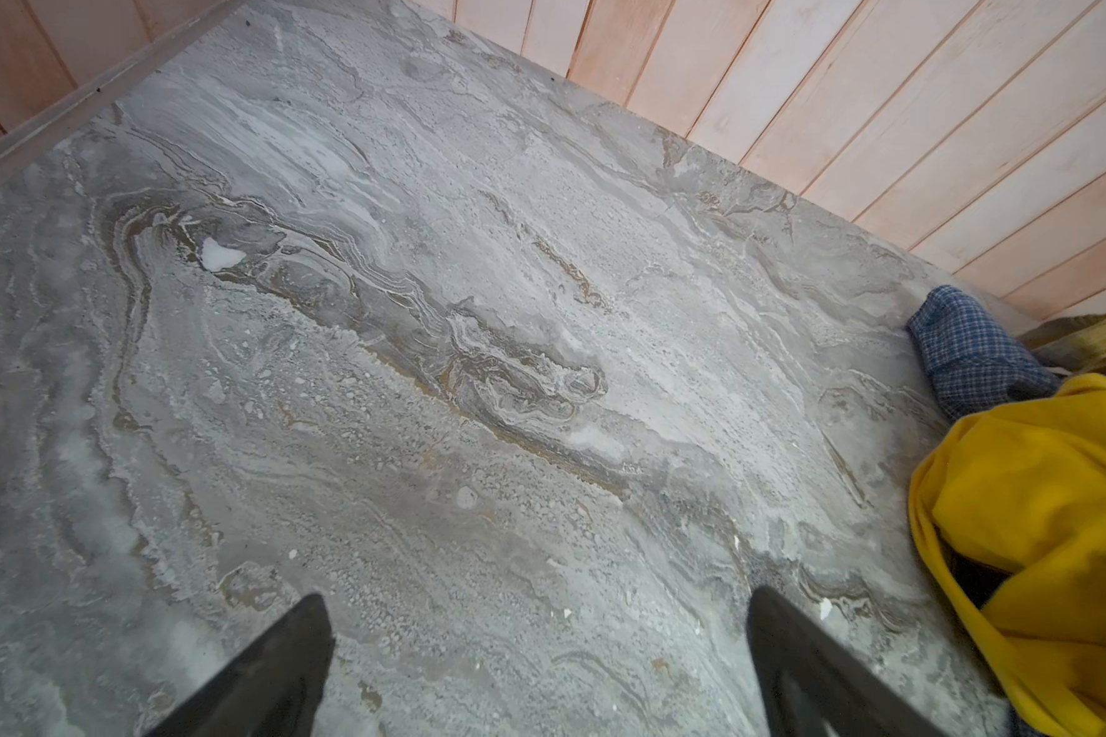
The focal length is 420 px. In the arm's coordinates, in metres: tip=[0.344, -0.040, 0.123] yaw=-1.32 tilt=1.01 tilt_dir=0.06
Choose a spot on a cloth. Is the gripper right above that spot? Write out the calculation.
Cloth: pixel (981, 370)
Where the gripper would land: (463, 621)
Offset right in the image: about 0.379 m
Offset up in the image: about 0.153 m
Image right, in the arm's axes = (cos(yaw), sin(yaw)) = (cos(-1.32), sin(-1.32)) = (0.248, -0.969)
Image up, in the arm's axes = (-sin(yaw), cos(yaw)) = (0.969, 0.248)
Move = offset right * image right + offset up * image up = 0.379 * (0.248, -0.969) + 0.153 * (0.969, 0.248) = (0.242, -0.329) m
Target = tip + move = (0.344, -0.040) + (0.242, -0.329) = (0.586, -0.369) m
Distance to move = sqrt(0.242^2 + (-0.329)^2) = 0.408 m
Lined up (within 0.02 m)? 0.408 >= 0.02, so no
